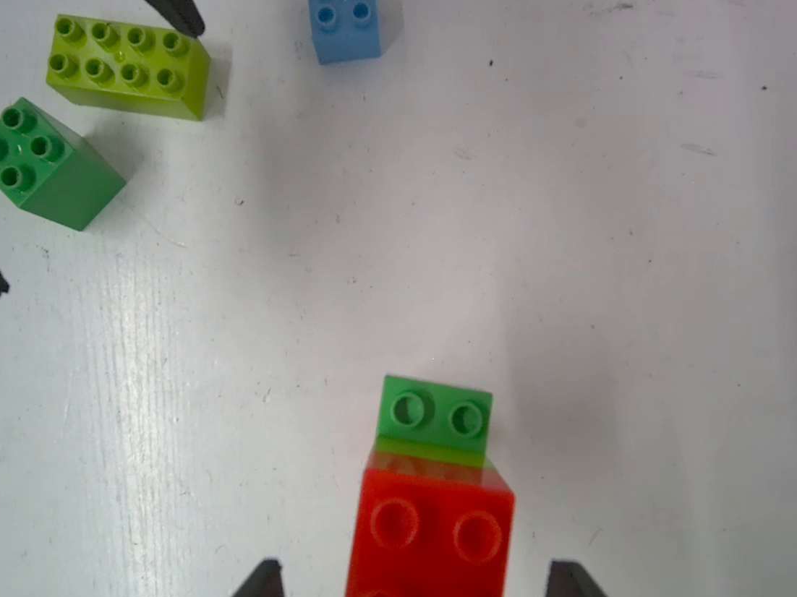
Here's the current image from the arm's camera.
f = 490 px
If we keep only the pixel columns to the left of the lime brick near <132, 69>'s center, is the blue brick near <344, 23>'s center kept?
no
Pushing it away from the image centre, which direction does the lime brick near <132, 69> go: right or left?
left
Advising a photographer using on-camera flash on two matching objects: which risks being underexposed, the dark green square plastic brick near <436, 415> or the lime brick near <132, 69>?
the lime brick
